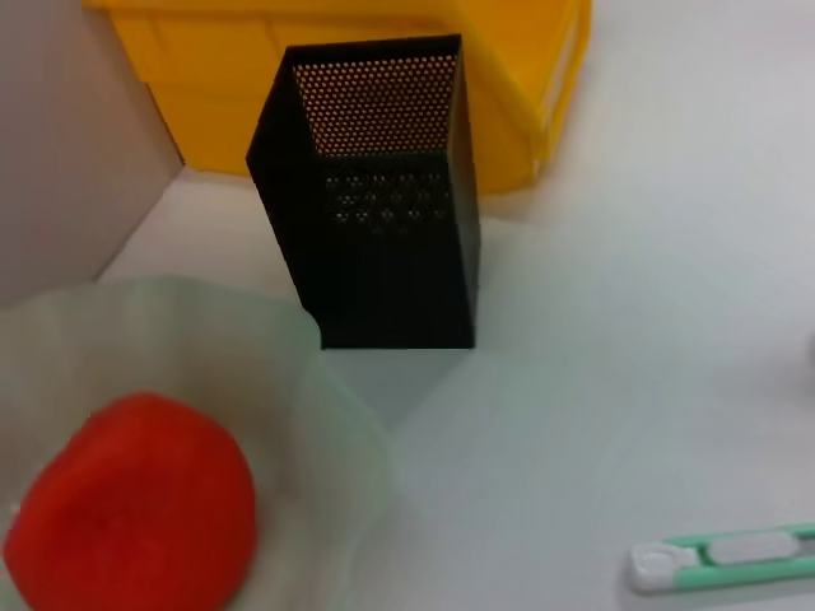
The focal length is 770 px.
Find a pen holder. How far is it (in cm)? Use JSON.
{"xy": [383, 205], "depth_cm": 27.9}
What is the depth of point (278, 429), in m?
0.305
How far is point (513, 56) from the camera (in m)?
0.437
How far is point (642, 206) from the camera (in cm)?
38.0
